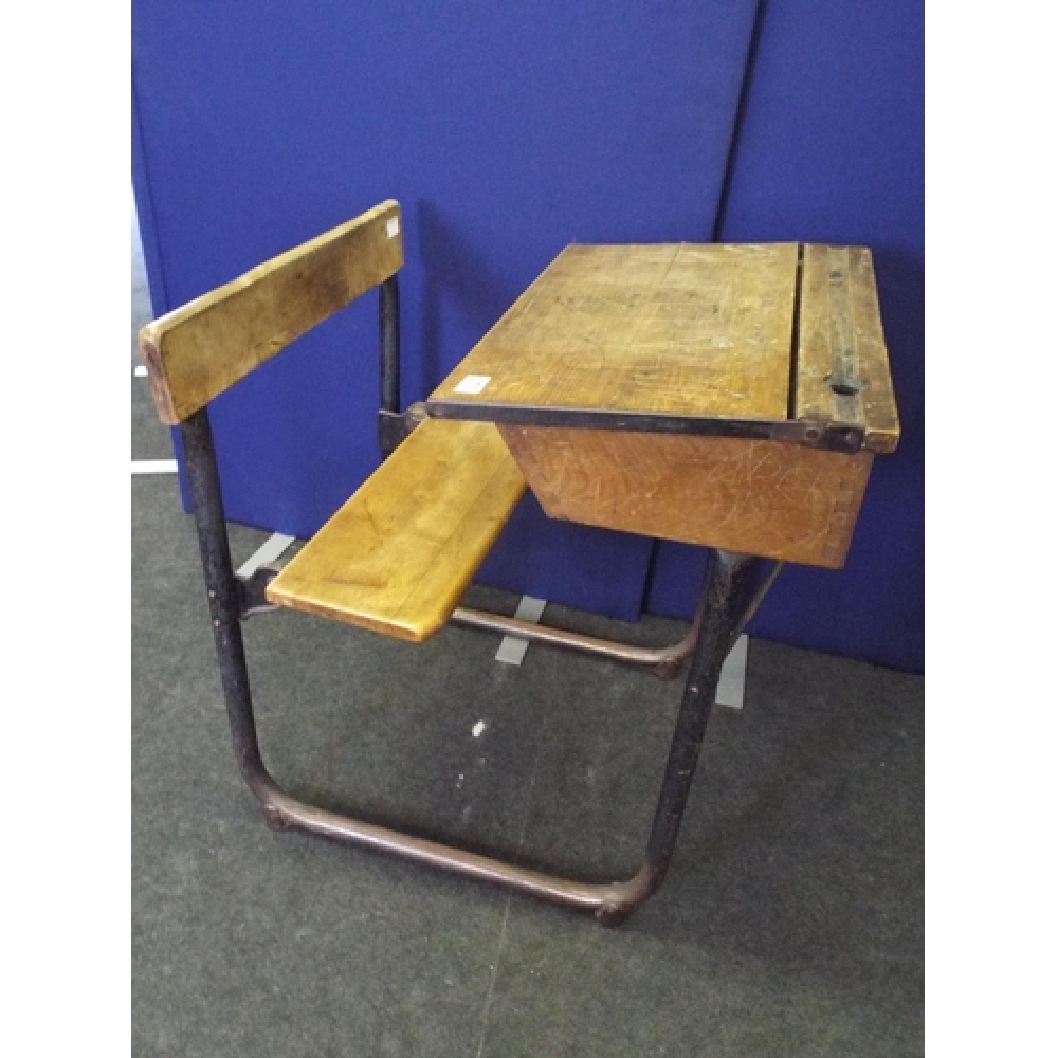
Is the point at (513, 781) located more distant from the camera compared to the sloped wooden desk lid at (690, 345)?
Yes
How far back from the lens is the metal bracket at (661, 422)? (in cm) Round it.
About 103 centimeters
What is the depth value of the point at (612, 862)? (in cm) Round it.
About 152 centimeters
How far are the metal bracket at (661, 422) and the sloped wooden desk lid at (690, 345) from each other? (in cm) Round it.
About 17 centimeters
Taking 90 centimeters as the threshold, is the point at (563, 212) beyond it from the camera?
Yes
